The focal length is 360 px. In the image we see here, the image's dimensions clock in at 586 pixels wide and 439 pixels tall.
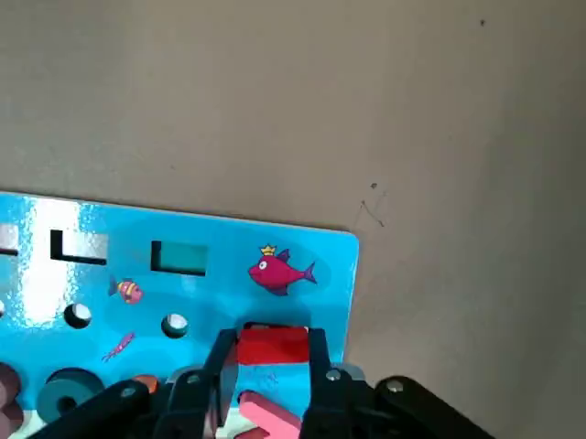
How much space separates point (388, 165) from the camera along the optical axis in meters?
0.169

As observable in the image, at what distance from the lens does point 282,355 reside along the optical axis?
15.8 centimetres

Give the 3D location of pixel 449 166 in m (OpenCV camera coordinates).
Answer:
(0.074, -0.026, 0.170)

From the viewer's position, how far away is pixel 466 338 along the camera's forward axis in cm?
18.3

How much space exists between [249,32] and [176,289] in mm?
126

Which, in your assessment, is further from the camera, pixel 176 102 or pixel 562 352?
pixel 562 352

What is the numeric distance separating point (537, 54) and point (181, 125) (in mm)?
168

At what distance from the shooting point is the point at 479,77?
164 mm

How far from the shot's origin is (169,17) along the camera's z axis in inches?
6.21

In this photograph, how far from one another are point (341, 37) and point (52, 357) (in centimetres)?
21.1

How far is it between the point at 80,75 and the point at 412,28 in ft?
0.503

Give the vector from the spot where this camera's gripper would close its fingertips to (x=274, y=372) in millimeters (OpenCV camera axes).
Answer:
(-2, 24, 27)

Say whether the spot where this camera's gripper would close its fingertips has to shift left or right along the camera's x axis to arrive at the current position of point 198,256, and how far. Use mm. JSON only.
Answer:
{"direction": "left", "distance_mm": 39}

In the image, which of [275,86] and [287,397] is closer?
[275,86]

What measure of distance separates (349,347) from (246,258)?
7.1 centimetres

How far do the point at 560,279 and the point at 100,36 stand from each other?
0.823 ft

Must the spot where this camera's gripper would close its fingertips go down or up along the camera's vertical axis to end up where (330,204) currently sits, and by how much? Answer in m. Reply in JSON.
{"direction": "up", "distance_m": 0.063}

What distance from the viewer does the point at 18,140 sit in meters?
0.165

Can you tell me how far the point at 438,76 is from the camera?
163 millimetres

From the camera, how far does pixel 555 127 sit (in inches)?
6.60

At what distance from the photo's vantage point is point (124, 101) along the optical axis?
0.534 feet

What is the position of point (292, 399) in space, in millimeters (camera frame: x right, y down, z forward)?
(-1, 93, 185)

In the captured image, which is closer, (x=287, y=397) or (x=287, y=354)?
(x=287, y=354)

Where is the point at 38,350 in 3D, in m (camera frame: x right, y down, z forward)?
(-0.129, 0.066, 0.178)

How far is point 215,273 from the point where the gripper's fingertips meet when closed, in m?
0.046
